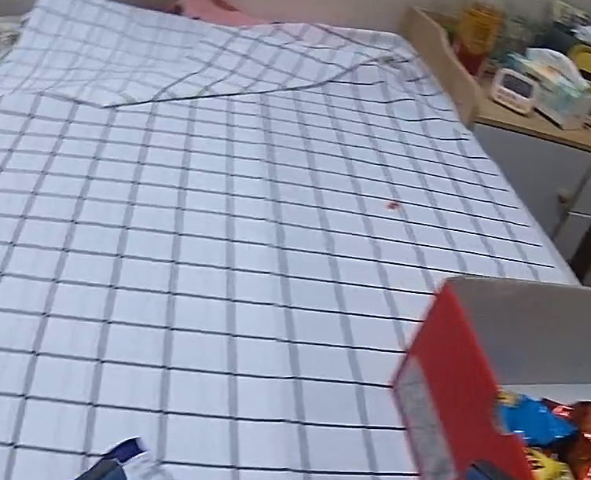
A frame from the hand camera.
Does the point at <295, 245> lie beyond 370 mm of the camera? Yes.
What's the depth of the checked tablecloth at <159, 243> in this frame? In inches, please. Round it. 20 in.
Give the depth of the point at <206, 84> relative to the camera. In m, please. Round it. 0.77 m.
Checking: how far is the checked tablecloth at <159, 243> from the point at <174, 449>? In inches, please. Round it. 8 in.
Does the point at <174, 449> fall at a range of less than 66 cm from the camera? Yes.
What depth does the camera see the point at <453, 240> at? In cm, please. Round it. 62 cm.
